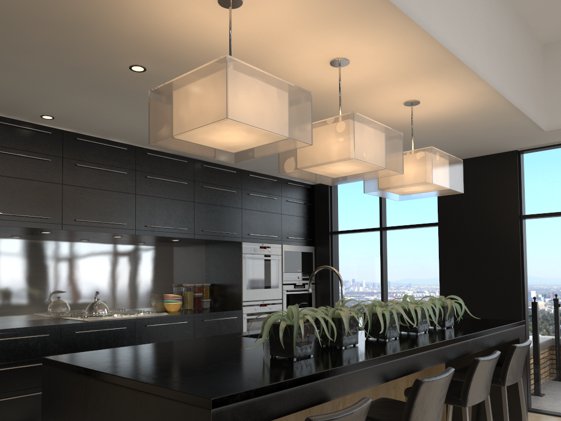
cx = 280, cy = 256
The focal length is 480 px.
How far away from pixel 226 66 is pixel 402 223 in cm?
454

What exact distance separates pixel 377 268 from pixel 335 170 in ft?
11.6

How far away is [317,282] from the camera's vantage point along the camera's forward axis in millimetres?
6822

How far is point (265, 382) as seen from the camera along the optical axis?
5.27ft

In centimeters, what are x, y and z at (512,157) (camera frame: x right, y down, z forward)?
(246, -106, 513)

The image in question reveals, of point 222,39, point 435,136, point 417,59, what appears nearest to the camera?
point 222,39

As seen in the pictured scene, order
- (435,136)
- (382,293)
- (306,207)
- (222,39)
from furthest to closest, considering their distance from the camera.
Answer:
1. (306,207)
2. (382,293)
3. (435,136)
4. (222,39)

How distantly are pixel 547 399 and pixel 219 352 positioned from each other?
415 centimetres

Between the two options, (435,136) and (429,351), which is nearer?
(429,351)

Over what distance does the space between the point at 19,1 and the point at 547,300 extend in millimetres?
5067

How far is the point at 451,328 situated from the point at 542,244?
8.14ft

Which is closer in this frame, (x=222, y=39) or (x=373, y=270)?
(x=222, y=39)

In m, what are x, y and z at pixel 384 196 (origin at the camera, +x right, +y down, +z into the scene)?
(0.83, -0.48, 3.86)

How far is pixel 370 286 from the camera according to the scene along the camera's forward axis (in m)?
6.36

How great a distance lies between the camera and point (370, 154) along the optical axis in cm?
268

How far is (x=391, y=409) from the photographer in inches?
97.9

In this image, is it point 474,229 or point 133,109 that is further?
point 474,229

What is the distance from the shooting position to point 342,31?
260 cm

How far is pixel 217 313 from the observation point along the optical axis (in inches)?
215

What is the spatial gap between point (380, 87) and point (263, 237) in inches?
118

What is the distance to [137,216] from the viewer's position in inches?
187

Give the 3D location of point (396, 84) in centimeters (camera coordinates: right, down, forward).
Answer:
(80, -119, 332)

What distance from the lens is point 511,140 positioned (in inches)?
187
